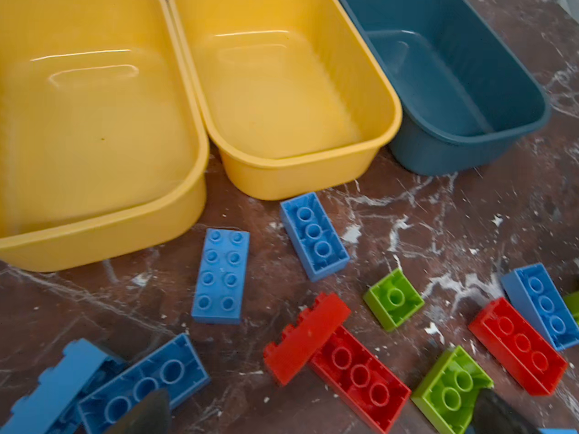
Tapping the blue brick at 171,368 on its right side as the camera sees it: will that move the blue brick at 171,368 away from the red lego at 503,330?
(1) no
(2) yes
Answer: (2) yes
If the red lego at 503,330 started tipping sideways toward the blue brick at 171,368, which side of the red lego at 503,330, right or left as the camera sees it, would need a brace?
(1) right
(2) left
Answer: (2) left
